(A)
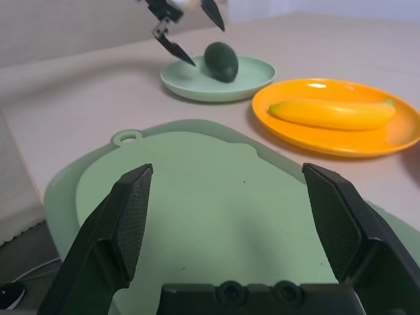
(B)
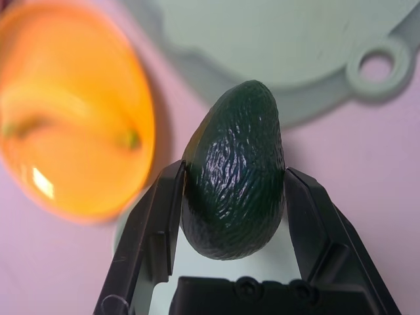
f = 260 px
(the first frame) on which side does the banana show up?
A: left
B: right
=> B
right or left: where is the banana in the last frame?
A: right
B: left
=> B
